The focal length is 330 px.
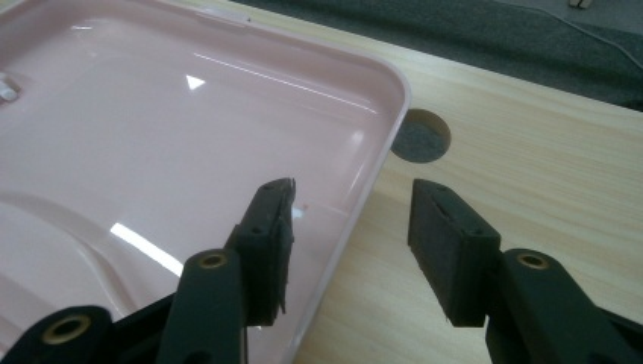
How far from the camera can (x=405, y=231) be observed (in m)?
0.224

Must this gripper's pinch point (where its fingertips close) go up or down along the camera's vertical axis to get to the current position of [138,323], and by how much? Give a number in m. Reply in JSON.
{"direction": "down", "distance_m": 0.020}

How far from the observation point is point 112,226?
147mm

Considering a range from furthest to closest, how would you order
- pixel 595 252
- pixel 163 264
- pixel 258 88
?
pixel 595 252
pixel 258 88
pixel 163 264

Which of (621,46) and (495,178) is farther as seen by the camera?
(621,46)

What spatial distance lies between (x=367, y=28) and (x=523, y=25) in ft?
1.840

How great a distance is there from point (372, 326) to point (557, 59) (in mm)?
1287

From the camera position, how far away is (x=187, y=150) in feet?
0.526

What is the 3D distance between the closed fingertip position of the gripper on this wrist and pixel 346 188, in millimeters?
34

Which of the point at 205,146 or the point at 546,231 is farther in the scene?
the point at 546,231

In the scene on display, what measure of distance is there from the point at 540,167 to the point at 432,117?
86mm

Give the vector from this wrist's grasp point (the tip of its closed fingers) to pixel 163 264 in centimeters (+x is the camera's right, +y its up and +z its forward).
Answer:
(-7.1, -2.6, 1.7)

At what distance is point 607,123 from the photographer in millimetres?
251

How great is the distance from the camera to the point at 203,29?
0.182 meters

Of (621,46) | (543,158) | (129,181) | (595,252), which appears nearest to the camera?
(129,181)

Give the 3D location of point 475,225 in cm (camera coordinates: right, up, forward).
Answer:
(3.5, -1.0, 7.4)

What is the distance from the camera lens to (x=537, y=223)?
0.724 ft

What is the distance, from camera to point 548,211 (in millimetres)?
224

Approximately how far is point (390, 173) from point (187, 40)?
0.521 feet

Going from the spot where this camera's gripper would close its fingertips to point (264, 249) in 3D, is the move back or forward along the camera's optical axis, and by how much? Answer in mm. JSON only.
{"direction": "back", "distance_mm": 40}

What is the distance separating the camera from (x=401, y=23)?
1.236 m

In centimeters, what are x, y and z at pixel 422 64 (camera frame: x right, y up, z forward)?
(8.9, 10.3, 28.8)

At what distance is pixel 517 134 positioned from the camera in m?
0.252

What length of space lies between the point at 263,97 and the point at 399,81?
7.0cm

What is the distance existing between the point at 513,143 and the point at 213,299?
25.8 centimetres

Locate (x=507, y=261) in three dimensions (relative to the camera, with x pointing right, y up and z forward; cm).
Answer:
(3.8, -1.6, 6.7)
